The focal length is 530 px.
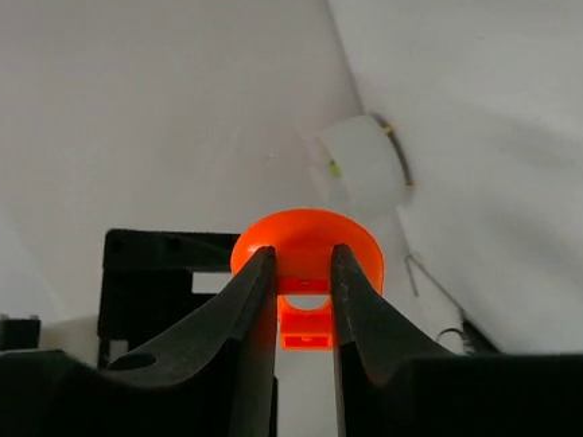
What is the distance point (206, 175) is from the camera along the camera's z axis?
821 millimetres

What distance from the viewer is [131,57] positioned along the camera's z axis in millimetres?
734

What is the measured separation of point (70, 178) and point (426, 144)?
0.50 metres

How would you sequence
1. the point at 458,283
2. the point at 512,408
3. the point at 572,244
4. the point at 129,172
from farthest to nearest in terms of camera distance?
the point at 129,172 > the point at 458,283 > the point at 572,244 > the point at 512,408

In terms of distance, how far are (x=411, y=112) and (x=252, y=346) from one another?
0.57 m

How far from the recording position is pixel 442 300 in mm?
846

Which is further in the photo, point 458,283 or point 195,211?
point 195,211

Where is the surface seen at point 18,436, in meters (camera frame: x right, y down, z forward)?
(-0.016, 0.013, 0.033)

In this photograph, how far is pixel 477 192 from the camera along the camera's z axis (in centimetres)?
54.0

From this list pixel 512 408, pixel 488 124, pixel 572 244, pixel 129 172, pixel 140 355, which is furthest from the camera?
pixel 129 172

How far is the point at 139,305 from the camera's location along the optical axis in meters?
0.30

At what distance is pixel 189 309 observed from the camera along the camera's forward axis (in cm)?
30.7

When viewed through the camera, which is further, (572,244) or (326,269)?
(572,244)

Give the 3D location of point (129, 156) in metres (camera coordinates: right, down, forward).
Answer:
(-0.234, -0.091, 0.785)

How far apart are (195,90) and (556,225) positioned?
1.756ft

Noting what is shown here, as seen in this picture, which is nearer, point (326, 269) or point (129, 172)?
point (326, 269)

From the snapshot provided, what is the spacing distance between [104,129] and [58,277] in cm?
24.2

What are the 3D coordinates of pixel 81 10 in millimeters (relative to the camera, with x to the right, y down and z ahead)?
(-276, -275, 698)

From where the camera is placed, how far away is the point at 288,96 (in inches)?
31.56

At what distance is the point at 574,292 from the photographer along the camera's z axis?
1.423 ft

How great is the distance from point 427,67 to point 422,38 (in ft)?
0.11

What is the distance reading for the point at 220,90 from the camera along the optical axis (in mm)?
777
